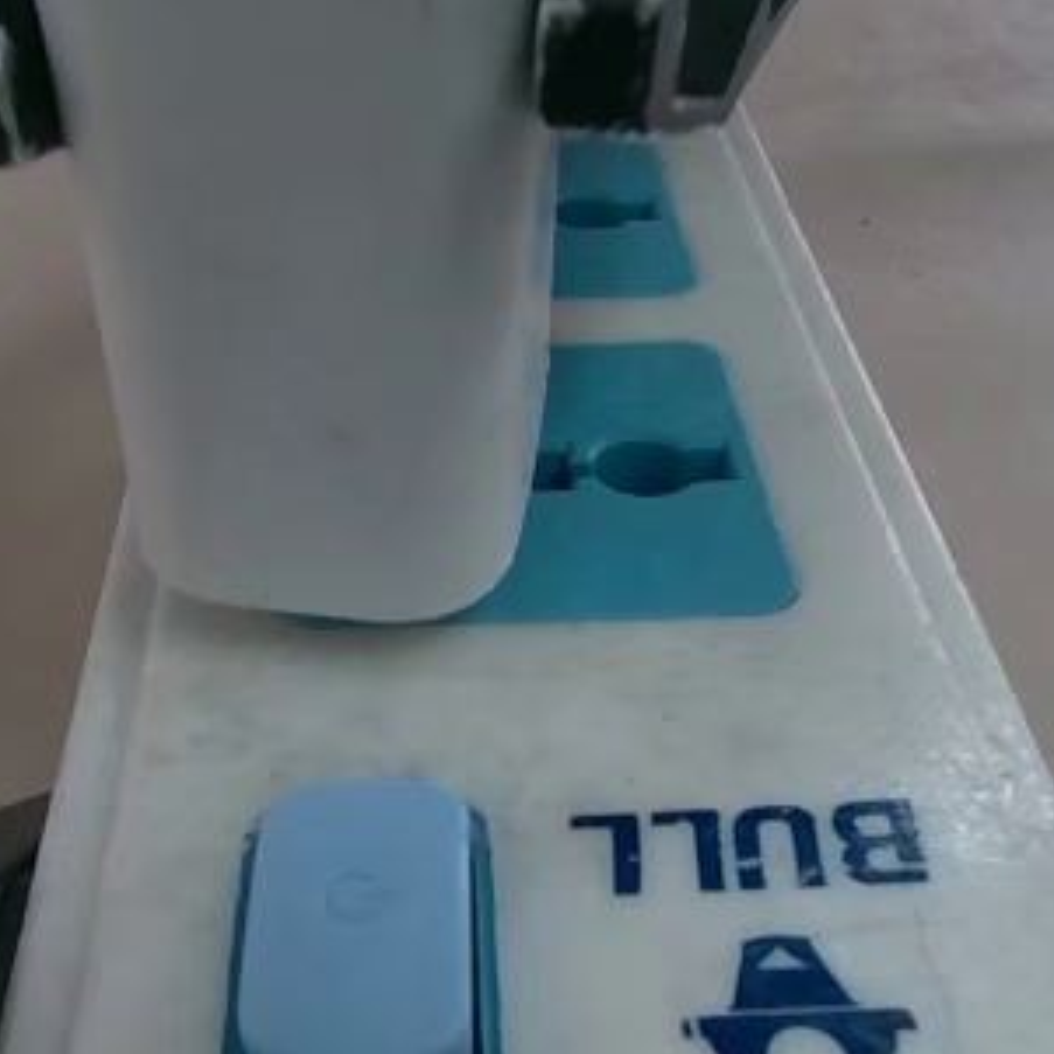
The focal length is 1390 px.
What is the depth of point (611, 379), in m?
0.109
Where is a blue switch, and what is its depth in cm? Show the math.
Pixel: (362, 1034)
Edges: (236, 955), (488, 955)
Apparent size = 488 − 236 = 252 px
Real size ≈ 1.2 cm
Distance from the camera = focal length × real size ÷ apparent size = 1390 × 1.2 ÷ 252 = 6.6 cm
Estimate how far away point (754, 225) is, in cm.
12.5
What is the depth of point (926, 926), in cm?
7.0
